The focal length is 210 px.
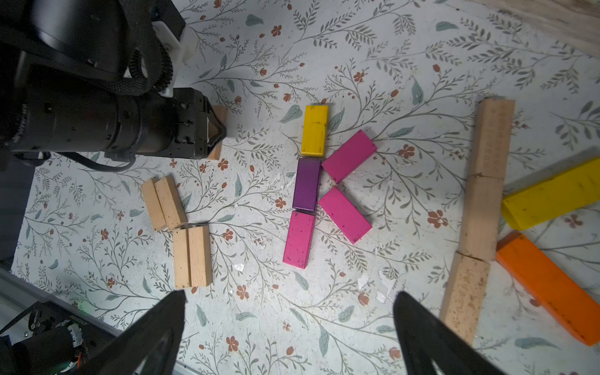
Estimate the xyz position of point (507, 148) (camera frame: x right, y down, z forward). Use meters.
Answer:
(0.213, -0.032, 0.206)

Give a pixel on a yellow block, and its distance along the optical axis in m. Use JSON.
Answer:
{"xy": [314, 130], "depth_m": 0.265}

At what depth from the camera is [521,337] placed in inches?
7.82

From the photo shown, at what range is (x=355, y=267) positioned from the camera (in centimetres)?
24.8

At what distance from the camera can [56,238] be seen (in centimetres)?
40.6

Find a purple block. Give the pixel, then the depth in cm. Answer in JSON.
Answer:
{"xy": [306, 183], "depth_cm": 26.1}

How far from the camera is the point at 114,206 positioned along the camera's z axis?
0.371 m

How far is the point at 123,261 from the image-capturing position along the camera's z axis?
351mm

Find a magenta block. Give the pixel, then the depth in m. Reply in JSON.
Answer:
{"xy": [299, 238], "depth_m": 0.255}

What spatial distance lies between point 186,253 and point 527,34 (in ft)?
1.551

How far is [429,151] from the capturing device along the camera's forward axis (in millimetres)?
239

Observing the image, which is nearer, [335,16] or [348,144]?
[348,144]

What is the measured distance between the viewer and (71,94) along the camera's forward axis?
0.127 m

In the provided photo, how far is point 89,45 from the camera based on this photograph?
110 mm

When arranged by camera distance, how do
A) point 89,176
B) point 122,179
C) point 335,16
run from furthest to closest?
point 89,176 → point 122,179 → point 335,16

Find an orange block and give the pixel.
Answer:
[548, 285]

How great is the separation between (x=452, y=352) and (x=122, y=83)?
20.1 centimetres

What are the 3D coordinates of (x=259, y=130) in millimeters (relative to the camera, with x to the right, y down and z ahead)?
(-45, -72, 304)

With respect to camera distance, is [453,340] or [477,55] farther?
[477,55]

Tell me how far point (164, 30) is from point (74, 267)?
429 millimetres

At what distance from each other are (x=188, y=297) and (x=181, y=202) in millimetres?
132
